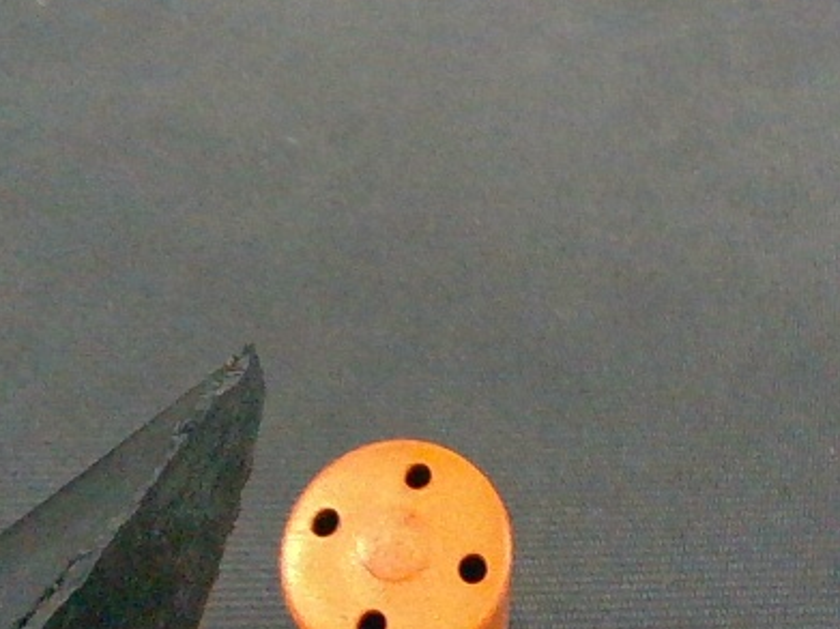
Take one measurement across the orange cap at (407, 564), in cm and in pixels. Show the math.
Physical size ≈ 4.3 cm
Edge pixels: (282, 564), (510, 564)
Apparent size = 510 − 282 = 228 px
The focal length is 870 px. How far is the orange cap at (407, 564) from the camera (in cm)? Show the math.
Depth = focal length × physical size ÷ apparent size = 870 × 4.3 ÷ 228 = 16.4 cm
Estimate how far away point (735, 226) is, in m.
0.345
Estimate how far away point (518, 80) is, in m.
0.412
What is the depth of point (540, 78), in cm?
41.3
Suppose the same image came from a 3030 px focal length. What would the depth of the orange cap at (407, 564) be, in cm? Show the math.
Depth = focal length × physical size ÷ apparent size = 3030 × 4.3 ÷ 228 = 57.1 cm
